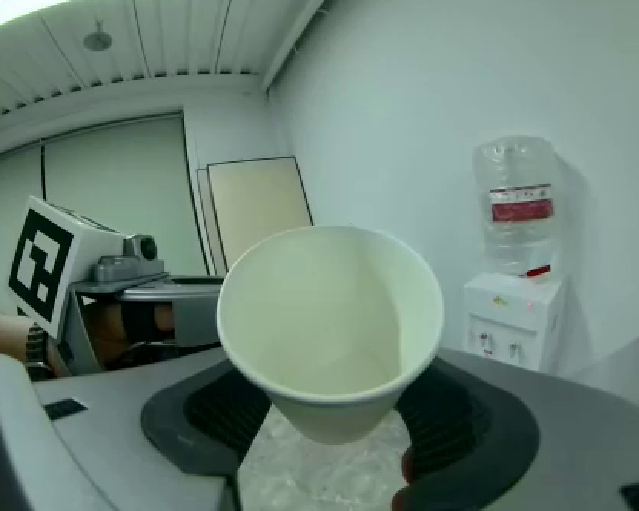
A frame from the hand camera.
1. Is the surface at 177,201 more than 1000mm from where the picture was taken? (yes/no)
Yes
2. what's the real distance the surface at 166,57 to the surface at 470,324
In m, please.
3.043m
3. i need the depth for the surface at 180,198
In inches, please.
88.7in
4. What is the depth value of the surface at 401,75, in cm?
95.2cm
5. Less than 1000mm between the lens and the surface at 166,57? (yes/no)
No
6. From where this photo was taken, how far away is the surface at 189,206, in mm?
2296mm
